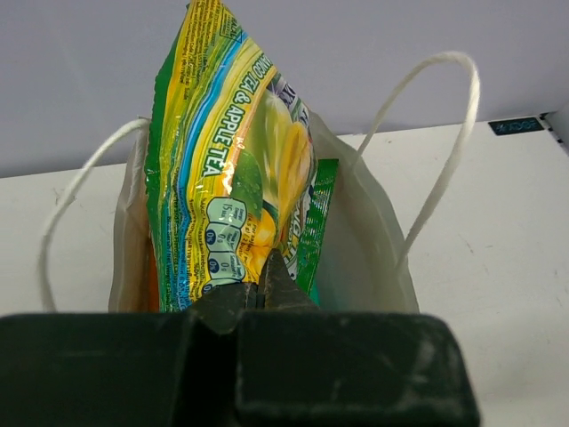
depth to the point at (186, 37) (cm):
12.0
the point at (524, 178) ↔ the point at (467, 204) distance (cm):
13.1
larger camera distance the point at (467, 204) or the point at (215, 268):
point at (467, 204)
depth reading for the point at (566, 334) (cm):
45.4
estimated 3D distance, the point at (451, 136) to the point at (215, 268) (cm):
62.1
the point at (390, 178) depth value (cm):
55.2
